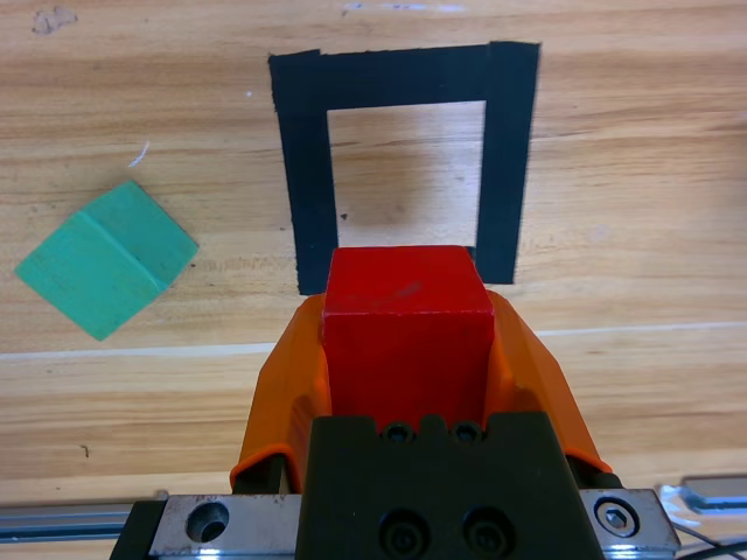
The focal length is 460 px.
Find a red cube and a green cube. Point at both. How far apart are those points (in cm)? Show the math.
Red cube: pixel (407, 328), depth ≈ 10.7 cm
Green cube: pixel (106, 258), depth ≈ 16.5 cm
Gap in the image plane ≈ 10.6 cm
Depth gap = 16.5 − 10.7 = 5.8 cm
Total distance = √(gap in the image plane² + depth gap²) = √(10.6² + 5.8²) = 12.1 cm
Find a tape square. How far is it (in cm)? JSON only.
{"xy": [301, 163], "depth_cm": 19.1}
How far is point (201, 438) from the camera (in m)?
0.262
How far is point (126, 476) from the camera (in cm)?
27.6
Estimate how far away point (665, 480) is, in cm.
28.3
